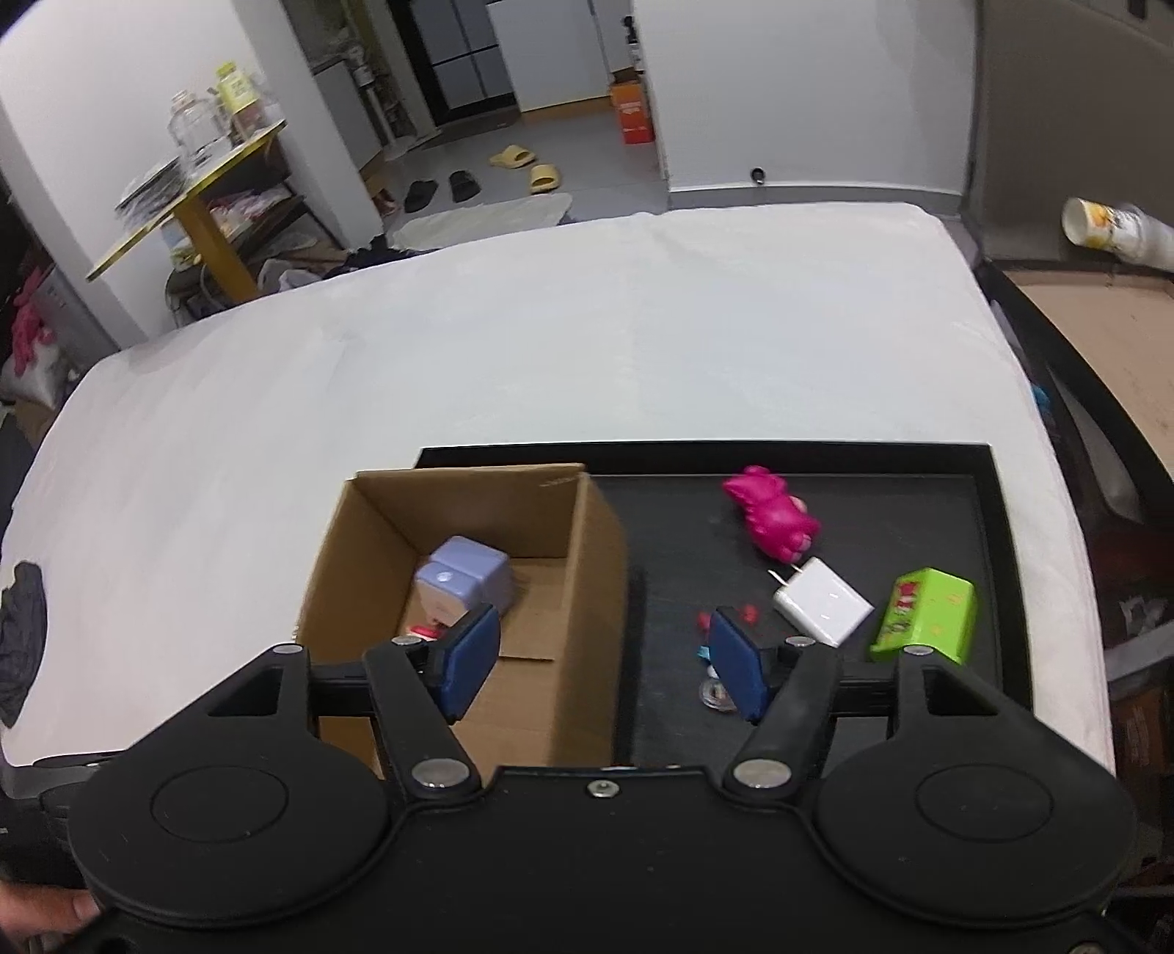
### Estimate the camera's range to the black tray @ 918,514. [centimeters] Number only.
31.8

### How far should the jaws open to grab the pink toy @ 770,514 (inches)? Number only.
1.4

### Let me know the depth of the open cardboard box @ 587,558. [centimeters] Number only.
25.7

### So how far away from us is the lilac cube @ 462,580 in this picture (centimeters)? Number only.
30.4

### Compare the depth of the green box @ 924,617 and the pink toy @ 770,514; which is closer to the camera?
green box

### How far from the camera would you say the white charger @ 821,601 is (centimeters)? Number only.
28.7

